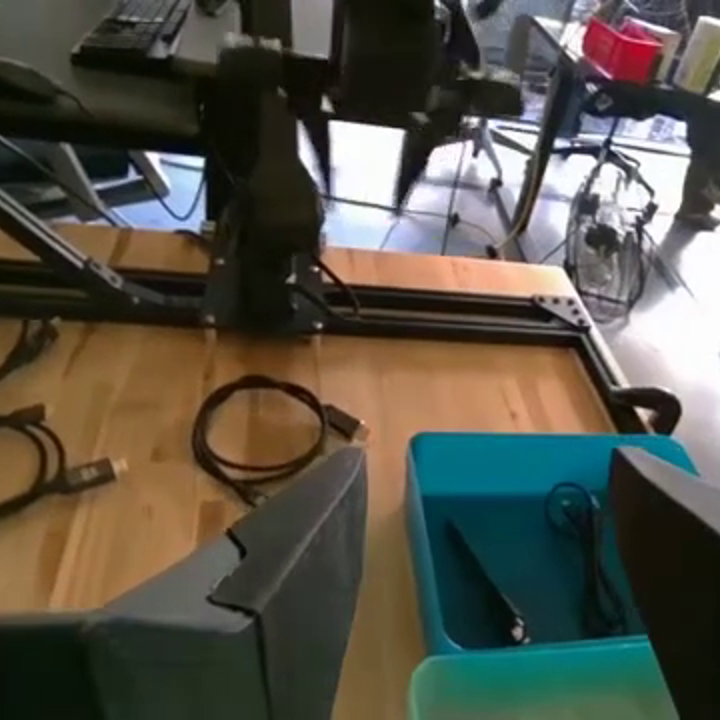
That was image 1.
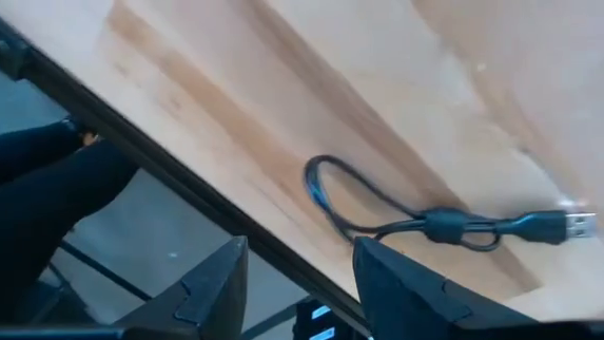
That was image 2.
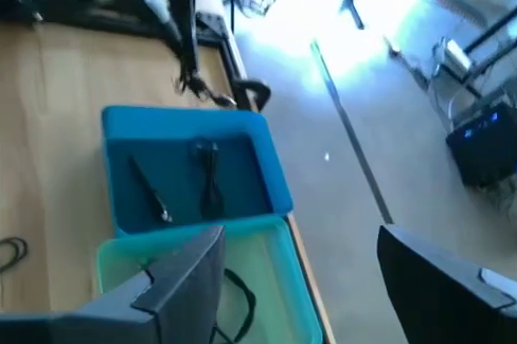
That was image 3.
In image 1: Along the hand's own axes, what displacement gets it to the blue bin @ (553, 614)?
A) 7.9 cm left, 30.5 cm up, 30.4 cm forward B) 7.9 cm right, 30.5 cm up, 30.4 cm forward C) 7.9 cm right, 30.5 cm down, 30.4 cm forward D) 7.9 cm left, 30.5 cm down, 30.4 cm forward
C
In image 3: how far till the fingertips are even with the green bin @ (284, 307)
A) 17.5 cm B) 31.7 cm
B
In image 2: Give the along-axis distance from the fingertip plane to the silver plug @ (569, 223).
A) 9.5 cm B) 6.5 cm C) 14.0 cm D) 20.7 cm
B
